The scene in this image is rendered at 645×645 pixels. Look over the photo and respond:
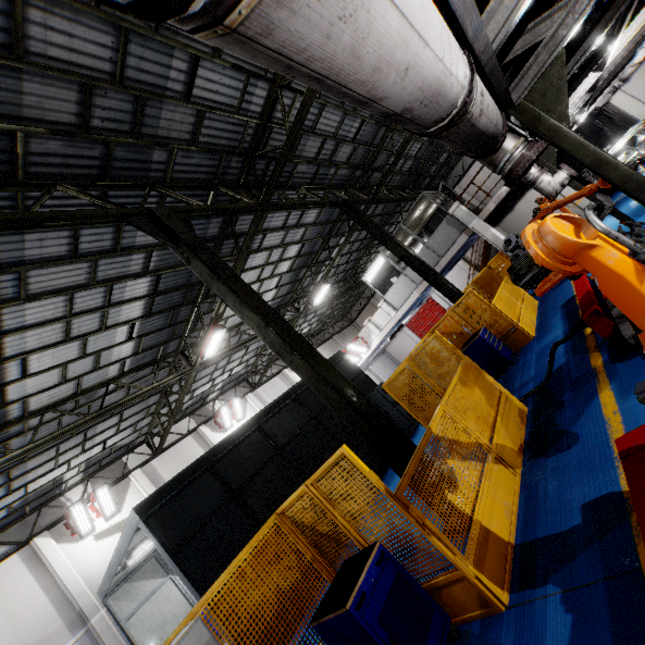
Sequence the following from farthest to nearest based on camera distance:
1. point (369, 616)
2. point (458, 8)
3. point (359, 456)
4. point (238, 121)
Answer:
1. point (359, 456)
2. point (238, 121)
3. point (369, 616)
4. point (458, 8)

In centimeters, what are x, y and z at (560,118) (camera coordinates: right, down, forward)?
(262, -224, 376)

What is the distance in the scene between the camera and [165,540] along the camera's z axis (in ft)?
26.5

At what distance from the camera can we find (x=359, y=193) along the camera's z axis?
51.7 ft

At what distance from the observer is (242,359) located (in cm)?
2141

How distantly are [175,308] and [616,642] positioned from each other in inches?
490

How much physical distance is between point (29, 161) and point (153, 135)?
228 centimetres

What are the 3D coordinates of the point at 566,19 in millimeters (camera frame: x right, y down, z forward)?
(2497, -3105, 3510)

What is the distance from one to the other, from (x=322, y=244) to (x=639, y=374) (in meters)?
15.0

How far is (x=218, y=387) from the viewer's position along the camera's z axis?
865 inches

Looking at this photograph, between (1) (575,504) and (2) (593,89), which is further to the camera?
(2) (593,89)

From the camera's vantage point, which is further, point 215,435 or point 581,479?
point 215,435

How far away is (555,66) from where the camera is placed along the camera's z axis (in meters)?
3.66

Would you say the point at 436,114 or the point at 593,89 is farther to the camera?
the point at 593,89

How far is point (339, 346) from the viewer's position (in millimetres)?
32818

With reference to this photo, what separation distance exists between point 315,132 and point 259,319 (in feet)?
25.8

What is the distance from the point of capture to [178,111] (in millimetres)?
7366

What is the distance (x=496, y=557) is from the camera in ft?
12.7

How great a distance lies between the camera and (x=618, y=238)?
187 centimetres

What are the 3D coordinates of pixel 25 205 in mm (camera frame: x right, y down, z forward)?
(-5409, -2138, 6461)

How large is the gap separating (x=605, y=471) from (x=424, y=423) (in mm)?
4312

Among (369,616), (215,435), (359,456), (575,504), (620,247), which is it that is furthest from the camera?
(215,435)

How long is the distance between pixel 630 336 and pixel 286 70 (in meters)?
5.69
